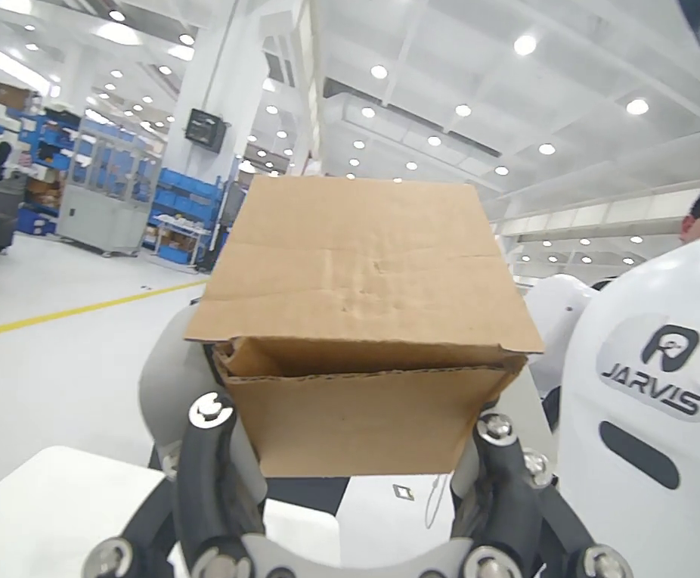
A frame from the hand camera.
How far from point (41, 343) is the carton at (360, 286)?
3.154 m.
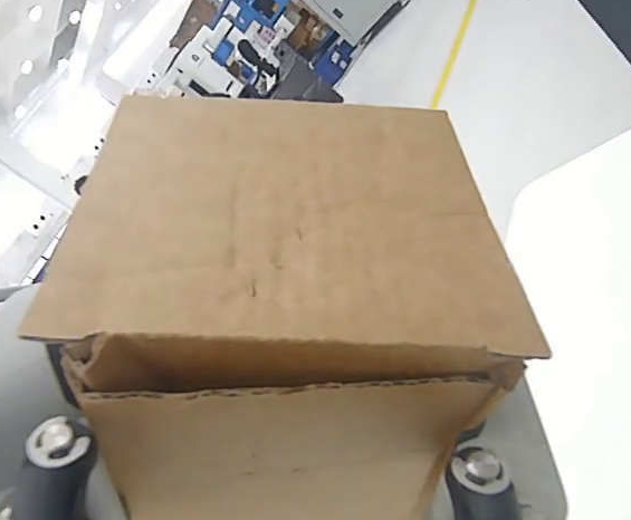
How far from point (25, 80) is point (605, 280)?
8.637 m.
